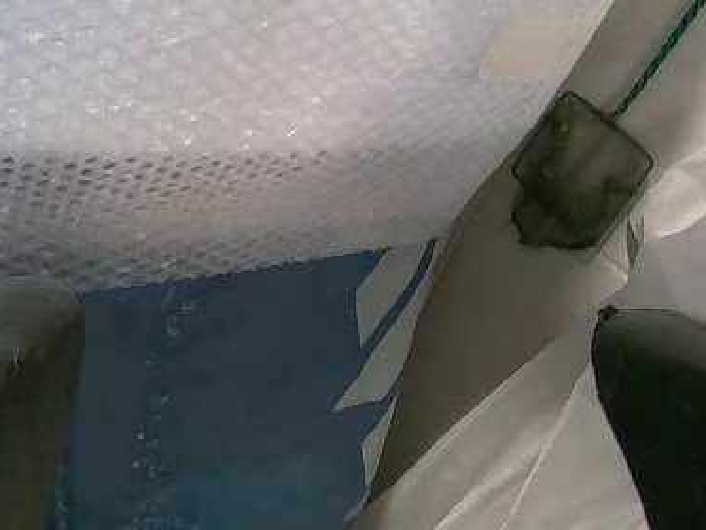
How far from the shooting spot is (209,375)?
15.46 inches

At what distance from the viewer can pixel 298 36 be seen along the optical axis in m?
0.274

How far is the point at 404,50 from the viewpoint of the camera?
315 millimetres

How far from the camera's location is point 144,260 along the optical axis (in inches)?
12.39

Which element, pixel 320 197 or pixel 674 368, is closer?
pixel 674 368

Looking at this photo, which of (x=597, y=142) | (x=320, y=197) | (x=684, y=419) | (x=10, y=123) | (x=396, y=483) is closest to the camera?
(x=684, y=419)

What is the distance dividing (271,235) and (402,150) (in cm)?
7.5

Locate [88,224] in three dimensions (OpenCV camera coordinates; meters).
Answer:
(-0.101, -0.015, 0.282)

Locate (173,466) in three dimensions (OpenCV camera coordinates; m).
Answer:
(-0.096, 0.108, 0.405)

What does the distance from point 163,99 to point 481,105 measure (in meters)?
0.181

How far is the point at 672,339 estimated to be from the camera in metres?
0.090

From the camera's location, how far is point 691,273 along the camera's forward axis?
42.3cm

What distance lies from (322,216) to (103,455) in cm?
15.8

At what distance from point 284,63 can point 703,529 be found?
9.02 inches

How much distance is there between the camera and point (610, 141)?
0.535m

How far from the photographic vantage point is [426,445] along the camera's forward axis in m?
0.671

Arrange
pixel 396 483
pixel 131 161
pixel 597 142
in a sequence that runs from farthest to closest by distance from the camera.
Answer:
1. pixel 396 483
2. pixel 597 142
3. pixel 131 161

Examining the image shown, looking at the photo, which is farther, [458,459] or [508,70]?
[458,459]

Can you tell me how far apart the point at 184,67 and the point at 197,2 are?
0.024m

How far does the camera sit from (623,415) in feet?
0.319

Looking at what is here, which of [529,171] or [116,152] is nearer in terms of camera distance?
[116,152]

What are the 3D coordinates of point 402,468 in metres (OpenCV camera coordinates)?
(0.041, 0.177, 0.681)

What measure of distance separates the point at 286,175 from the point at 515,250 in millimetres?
330
